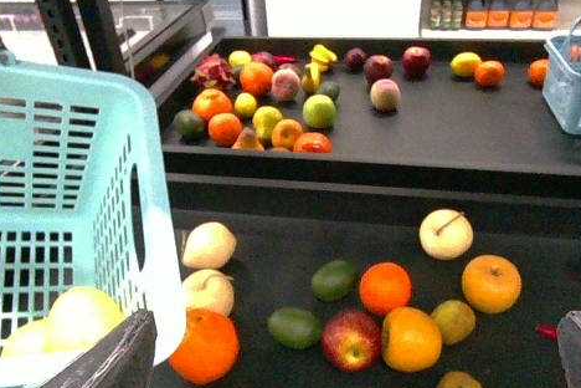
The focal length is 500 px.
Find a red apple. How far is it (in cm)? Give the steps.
Pixel: (353, 333)
Edges: (351, 309), (351, 371)
Size in the image = 371 - 309 = 62 px
Physical size ~ 8.6 cm
Depth = focal length * physical size / size in the image = 500 * 8.6 / 62 = 69.4 cm
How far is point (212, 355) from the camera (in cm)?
64.7
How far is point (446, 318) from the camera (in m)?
0.733
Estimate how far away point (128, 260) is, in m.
0.456
